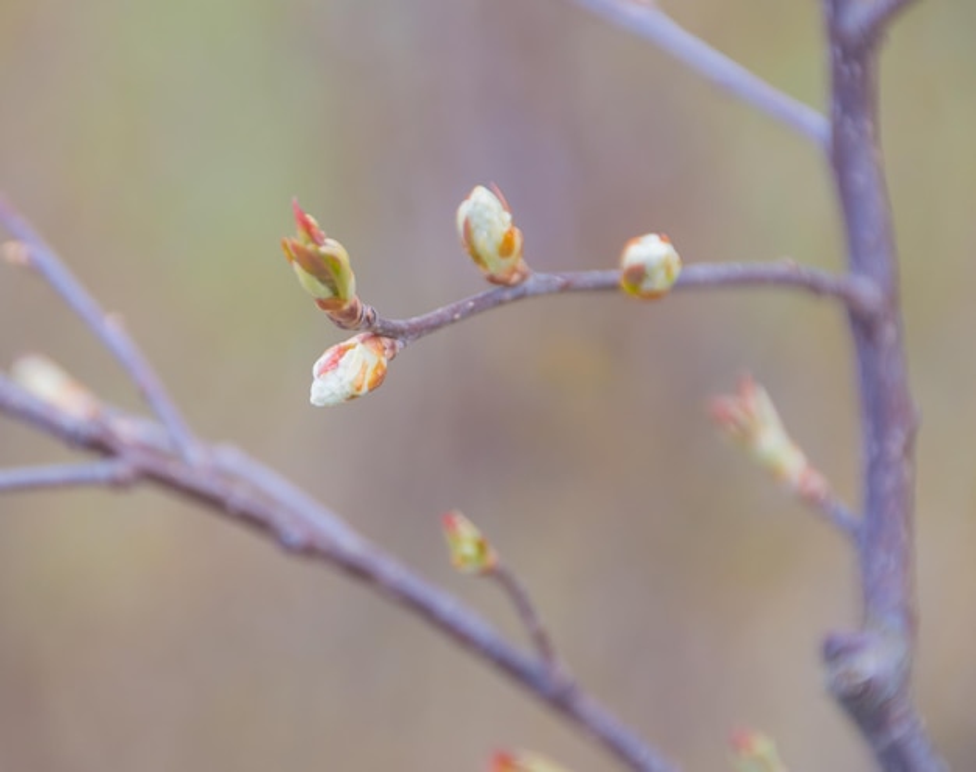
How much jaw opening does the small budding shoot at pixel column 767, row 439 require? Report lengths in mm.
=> 5 mm
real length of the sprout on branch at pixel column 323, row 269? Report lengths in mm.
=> 11 mm
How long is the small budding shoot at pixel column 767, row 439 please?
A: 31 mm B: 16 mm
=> B
